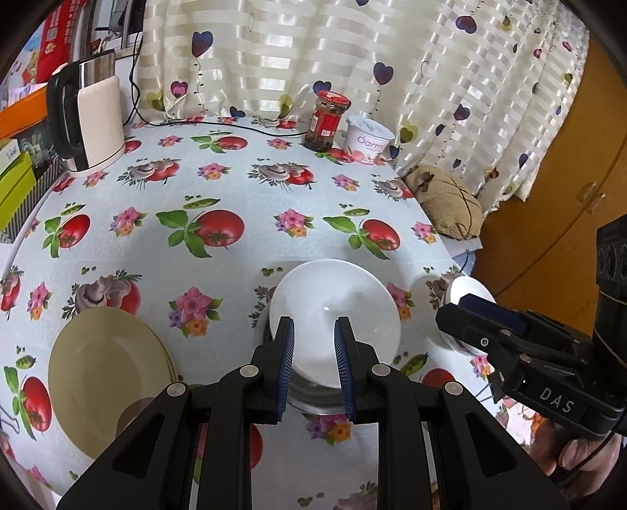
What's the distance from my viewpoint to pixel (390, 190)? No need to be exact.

47cm

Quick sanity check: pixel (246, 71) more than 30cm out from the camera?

yep

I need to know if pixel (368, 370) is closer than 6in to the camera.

yep

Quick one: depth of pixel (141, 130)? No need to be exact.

41cm

